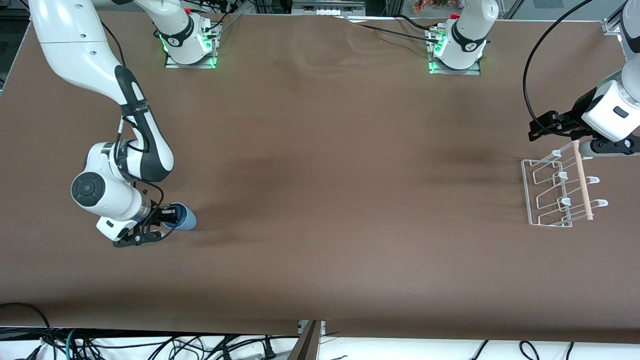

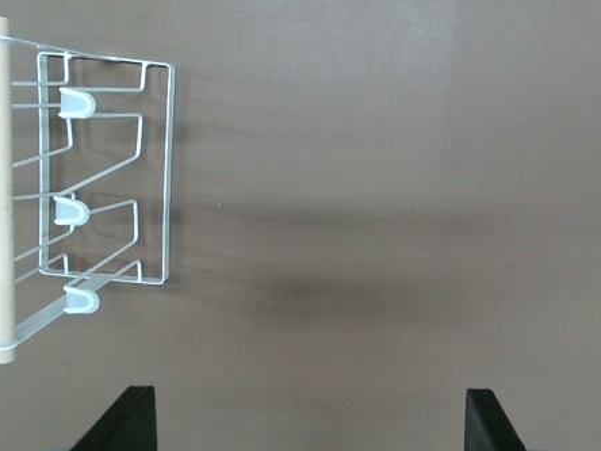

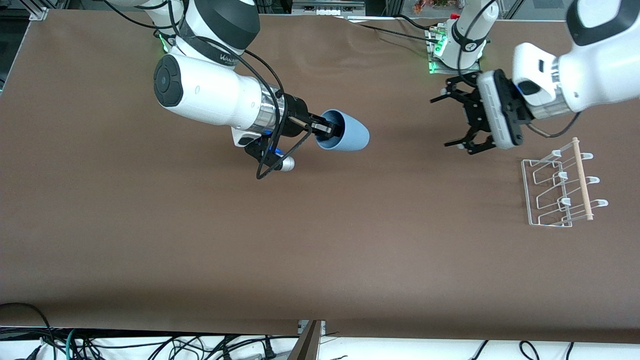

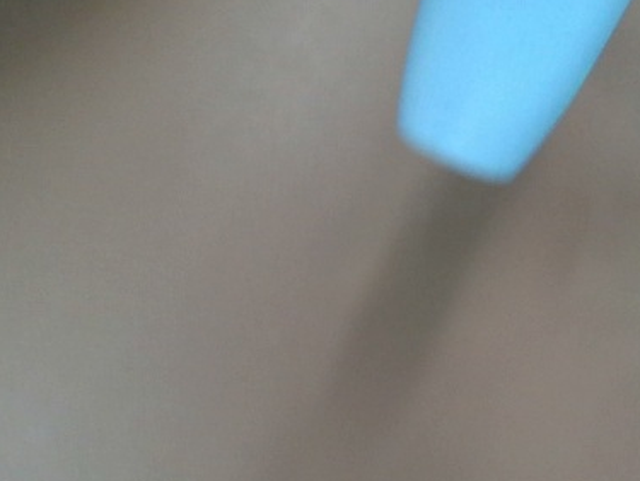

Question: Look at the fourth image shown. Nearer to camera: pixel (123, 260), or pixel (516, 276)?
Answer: pixel (123, 260)

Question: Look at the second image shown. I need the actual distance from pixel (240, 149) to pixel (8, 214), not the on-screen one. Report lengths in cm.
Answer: ~22 cm

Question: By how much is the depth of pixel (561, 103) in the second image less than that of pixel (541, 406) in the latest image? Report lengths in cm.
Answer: 19 cm

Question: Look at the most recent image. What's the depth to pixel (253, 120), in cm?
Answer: ~72 cm

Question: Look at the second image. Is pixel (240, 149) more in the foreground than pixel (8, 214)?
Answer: no

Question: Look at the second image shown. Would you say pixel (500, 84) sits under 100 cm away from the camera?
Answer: yes

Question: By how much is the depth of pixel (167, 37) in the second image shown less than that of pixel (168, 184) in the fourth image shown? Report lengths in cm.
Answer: 15 cm

